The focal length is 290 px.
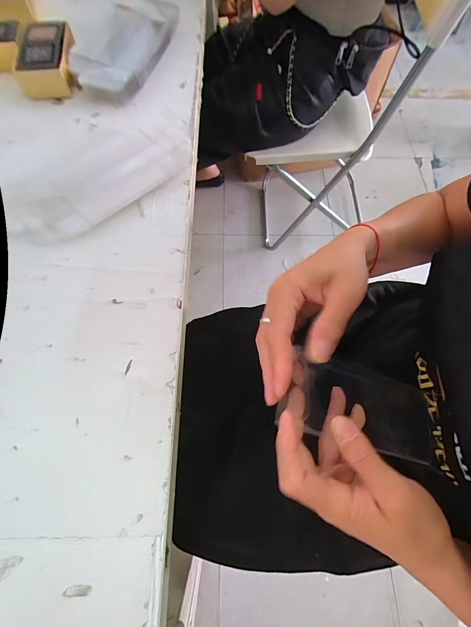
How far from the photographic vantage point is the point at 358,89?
28.39 inches

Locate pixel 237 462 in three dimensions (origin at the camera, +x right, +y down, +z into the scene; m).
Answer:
(0.003, 0.217, 0.423)

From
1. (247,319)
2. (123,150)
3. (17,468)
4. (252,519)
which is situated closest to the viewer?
(17,468)

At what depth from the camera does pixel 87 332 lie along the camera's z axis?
251 millimetres

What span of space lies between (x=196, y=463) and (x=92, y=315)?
282 millimetres

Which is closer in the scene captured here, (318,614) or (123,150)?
(123,150)

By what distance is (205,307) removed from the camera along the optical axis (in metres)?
1.092

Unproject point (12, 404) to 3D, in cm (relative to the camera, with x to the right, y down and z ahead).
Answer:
(-17.3, 7.1, 22.6)

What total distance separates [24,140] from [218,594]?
1033mm

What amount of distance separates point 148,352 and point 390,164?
161.0 cm

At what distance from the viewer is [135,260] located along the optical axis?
278 millimetres

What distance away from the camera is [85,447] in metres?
0.215

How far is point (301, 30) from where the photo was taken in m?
0.607

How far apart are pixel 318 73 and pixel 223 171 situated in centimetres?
67.0

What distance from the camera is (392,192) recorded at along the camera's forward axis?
1.360m

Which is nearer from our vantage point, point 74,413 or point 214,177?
point 74,413

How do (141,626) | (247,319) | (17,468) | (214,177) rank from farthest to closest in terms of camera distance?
(214,177) → (247,319) → (17,468) → (141,626)

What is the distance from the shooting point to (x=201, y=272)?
3.773ft

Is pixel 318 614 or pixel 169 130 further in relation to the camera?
pixel 318 614

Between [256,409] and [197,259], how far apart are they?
2.719 feet

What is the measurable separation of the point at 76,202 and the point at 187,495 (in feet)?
1.314

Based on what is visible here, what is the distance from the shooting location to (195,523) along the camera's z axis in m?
0.402

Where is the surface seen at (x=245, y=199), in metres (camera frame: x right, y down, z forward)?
(0.043, -0.512, 1.304)
